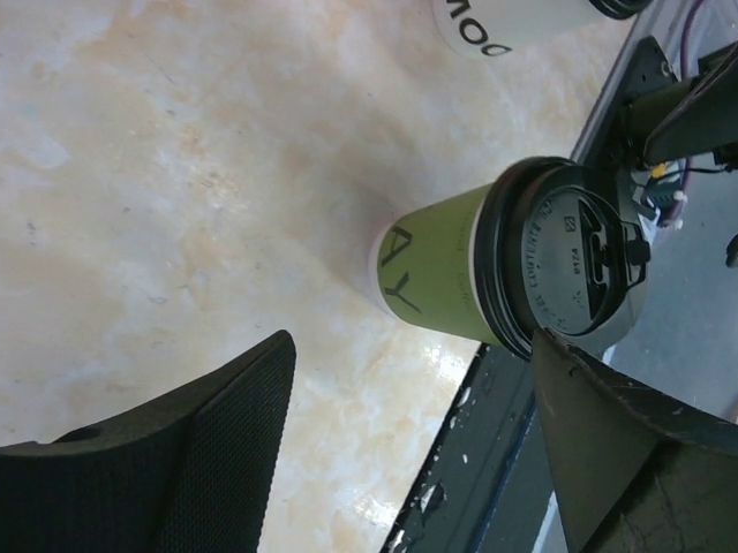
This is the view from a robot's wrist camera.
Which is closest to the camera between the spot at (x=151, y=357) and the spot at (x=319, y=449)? It's the spot at (x=151, y=357).
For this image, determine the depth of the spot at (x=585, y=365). It's roughly 0.107 m from the lens.
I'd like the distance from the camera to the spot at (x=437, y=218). About 0.227 m from the camera.
